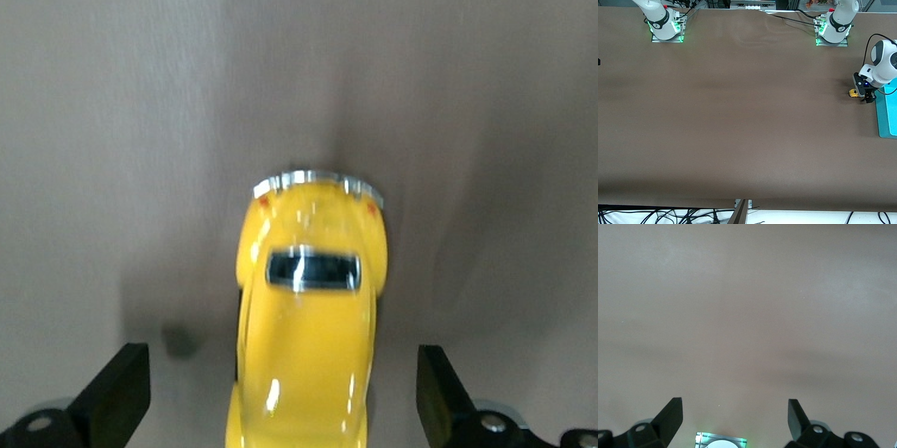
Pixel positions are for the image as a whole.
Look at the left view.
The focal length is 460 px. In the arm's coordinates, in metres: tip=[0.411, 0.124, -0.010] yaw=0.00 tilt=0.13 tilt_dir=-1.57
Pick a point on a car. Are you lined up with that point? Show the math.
Car: pixel (306, 330)
Spot straight below the gripper: (284, 355)
Gap right in the image ~ 0.009 m
Gap up in the image ~ 0.028 m
Image right, in the arm's axes = (cos(yaw), sin(yaw)) = (cos(0.00), sin(0.00)) = (1.000, 0.000)
Image up, in the arm's axes = (-sin(yaw), cos(yaw)) = (0.000, 1.000)
Move = gap right * image right + gap up * image up = 0.009 * (1.000, 0.000) + 0.028 * (0.000, 1.000) = (0.009, 0.028) m
Goal = tip + move = (0.411, 0.124) + (0.009, 0.028) = (0.420, 0.152) m
Length of the move = sqrt(0.009**2 + 0.028**2) = 0.029 m
Lined up (within 0.02 m)? 0.029 >= 0.02, so no
